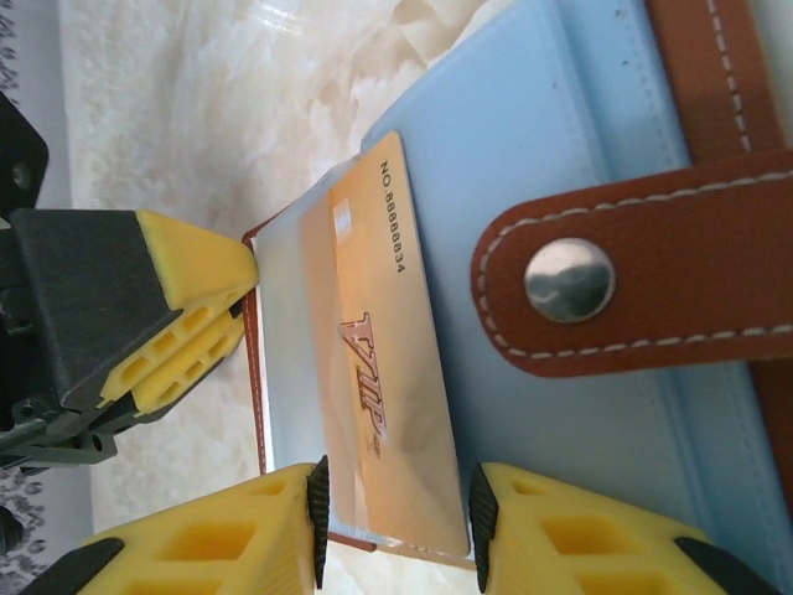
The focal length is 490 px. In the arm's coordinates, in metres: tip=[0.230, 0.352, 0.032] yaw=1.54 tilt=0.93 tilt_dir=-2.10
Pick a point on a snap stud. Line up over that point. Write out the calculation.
Snap stud: pixel (569, 279)
Spot straight below the gripper: (426, 476)
Gap right in the image ~ 0.038 m
Gap up in the image ~ 0.039 m
Image right, in the arm's axes = (cos(yaw), sin(yaw)) = (cos(1.54), sin(1.54)) = (0.031, 1.000)
Image up, in the arm's axes = (-sin(yaw), cos(yaw)) = (-1.000, 0.031)
Move = gap right * image right + gap up * image up = 0.038 * (0.031, 1.000) + 0.039 * (-1.000, 0.031) = (-0.038, 0.039) m
New position = tip + move = (0.230, 0.352) + (-0.038, 0.039) = (0.192, 0.391) m
Length of the move = sqrt((-0.038)**2 + 0.039**2) = 0.054 m
Lined up before the move (within 0.02 m)? 0.054 >= 0.02, so no
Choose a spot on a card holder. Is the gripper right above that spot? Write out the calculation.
Card holder: pixel (644, 265)
Spot straight below the gripper: (426, 476)
Gap right in the image ~ 0.045 m
Gap up in the image ~ 0.041 m
Image right, in the arm's axes = (cos(yaw), sin(yaw)) = (cos(1.54), sin(1.54)) = (0.031, 1.000)
Image up, in the arm's axes = (-sin(yaw), cos(yaw)) = (-1.000, 0.031)
Move = gap right * image right + gap up * image up = 0.045 * (0.031, 1.000) + 0.041 * (-1.000, 0.031) = (-0.040, 0.046) m
New position = tip + move = (0.230, 0.352) + (-0.040, 0.046) = (0.190, 0.398) m
Length of the move = sqrt((-0.040)**2 + 0.046**2) = 0.061 m
Lined up (within 0.02 m)? 0.061 >= 0.02, so no
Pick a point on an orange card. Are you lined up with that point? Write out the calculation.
Orange card: pixel (378, 373)
Spot straight below the gripper: (426, 476)
Gap right in the image ~ -0.017 m
Gap up in the image ~ 0.017 m
Image right, in the arm's axes = (cos(yaw), sin(yaw)) = (cos(1.54), sin(1.54)) = (0.031, 1.000)
Image up, in the arm's axes = (-sin(yaw), cos(yaw)) = (-1.000, 0.031)
Move = gap right * image right + gap up * image up = -0.017 * (0.031, 1.000) + 0.017 * (-1.000, 0.031) = (-0.018, -0.016) m
New position = tip + move = (0.230, 0.352) + (-0.018, -0.016) = (0.212, 0.336) m
Length of the move = sqrt((-0.018)**2 + (-0.016)**2) = 0.024 m
Lined up (within 0.02 m)? 0.024 >= 0.02, so no
